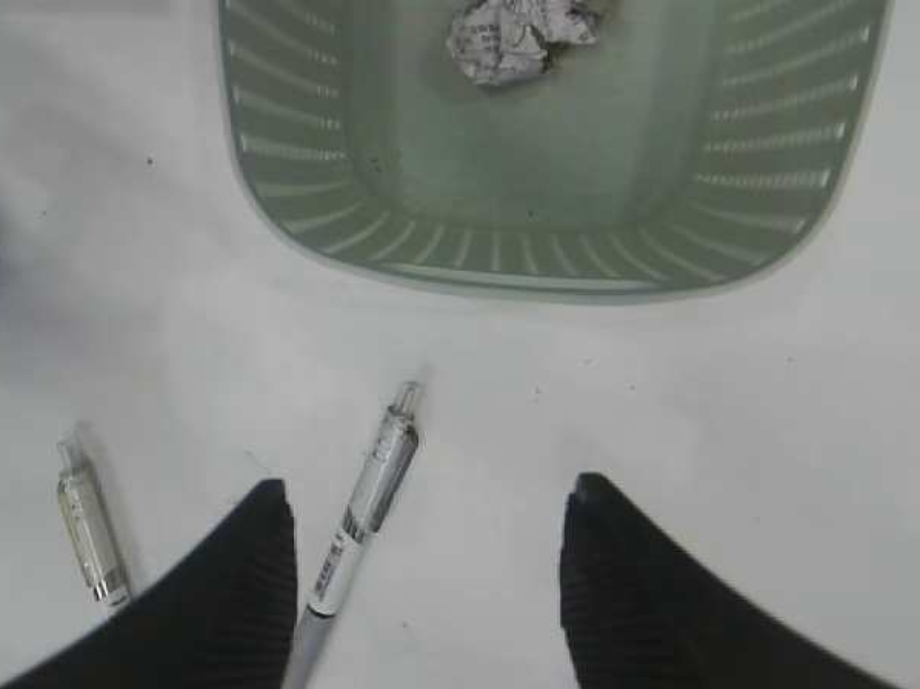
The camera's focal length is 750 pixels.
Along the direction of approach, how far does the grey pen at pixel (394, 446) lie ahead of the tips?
13.7 cm along the approach axis.
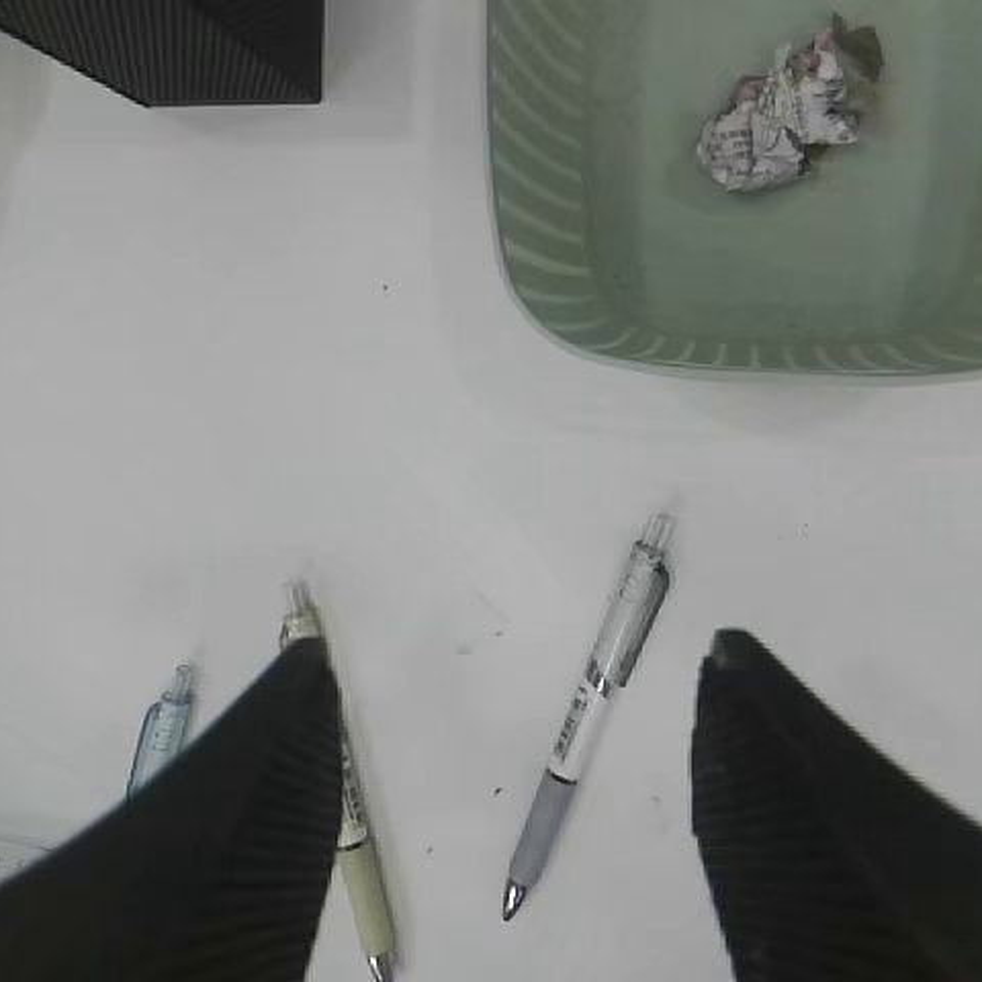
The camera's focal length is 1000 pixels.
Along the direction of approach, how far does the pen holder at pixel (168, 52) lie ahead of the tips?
23.1 cm along the approach axis.
